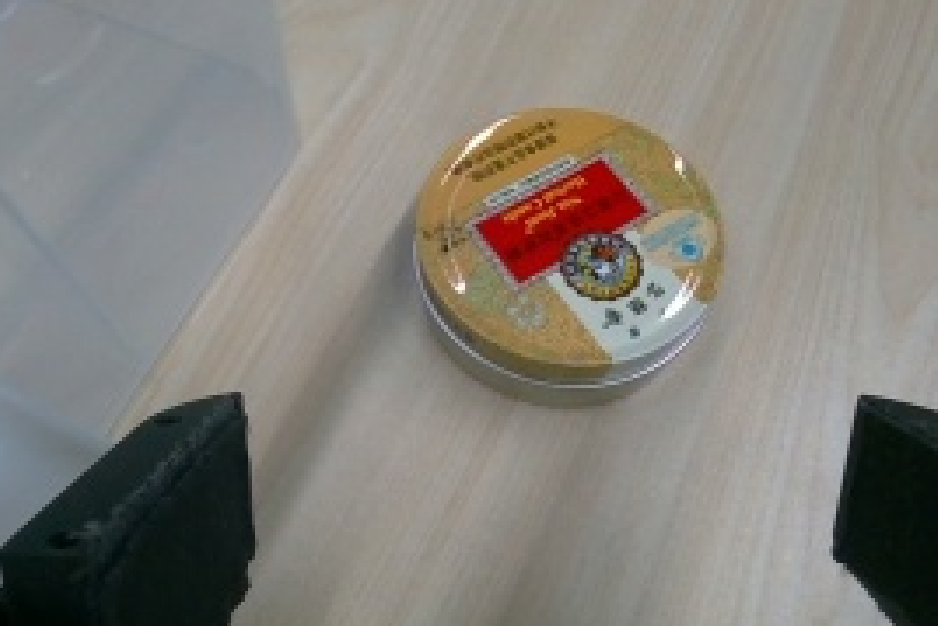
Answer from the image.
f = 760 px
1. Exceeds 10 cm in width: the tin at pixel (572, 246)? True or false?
False
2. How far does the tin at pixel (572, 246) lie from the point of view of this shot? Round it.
17 cm
